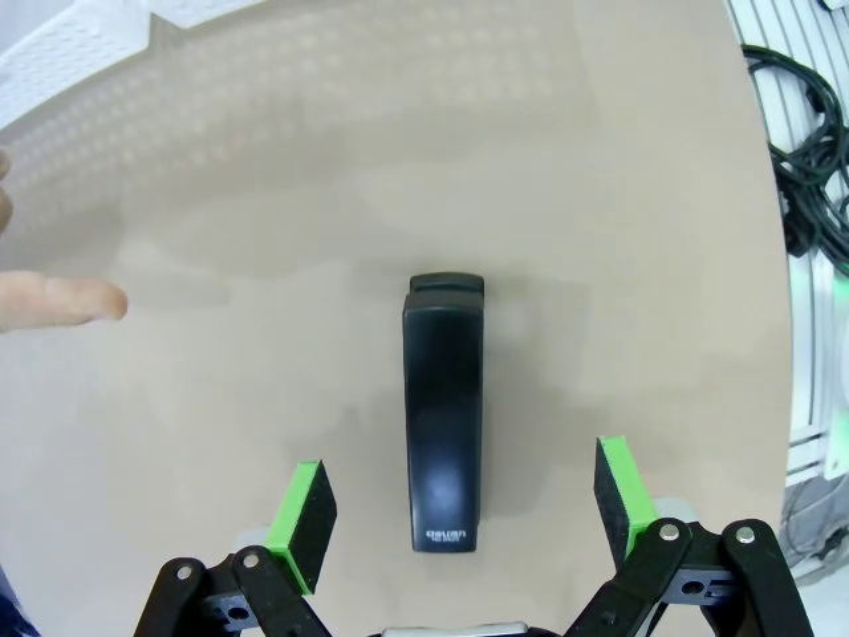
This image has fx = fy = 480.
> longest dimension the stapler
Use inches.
roughly 4.7 inches
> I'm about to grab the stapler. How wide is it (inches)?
roughly 1.1 inches
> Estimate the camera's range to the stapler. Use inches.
roughly 6.7 inches
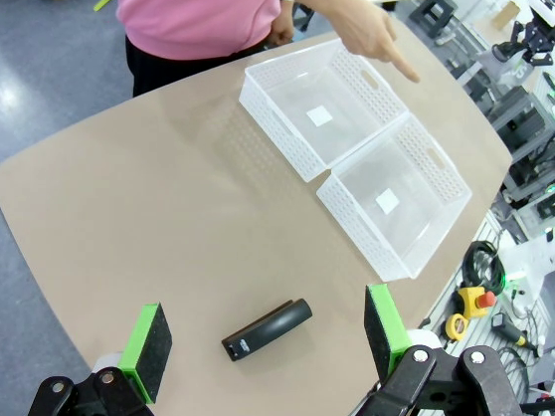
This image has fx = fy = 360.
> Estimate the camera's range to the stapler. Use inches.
roughly 17.2 inches
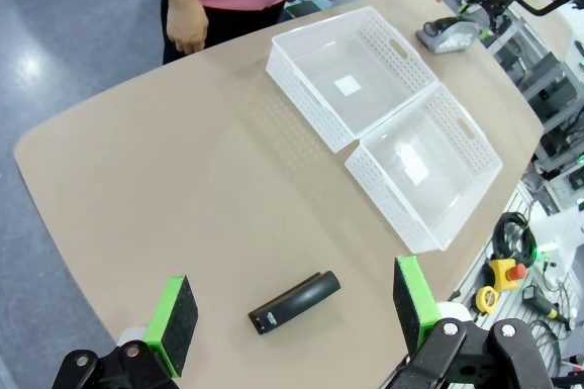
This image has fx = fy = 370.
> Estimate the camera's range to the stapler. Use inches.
roughly 17.2 inches
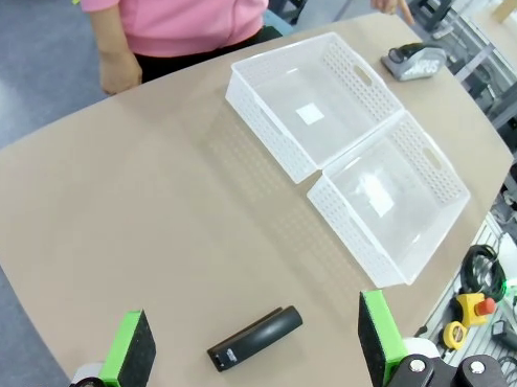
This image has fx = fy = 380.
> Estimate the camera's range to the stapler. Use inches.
roughly 17.2 inches
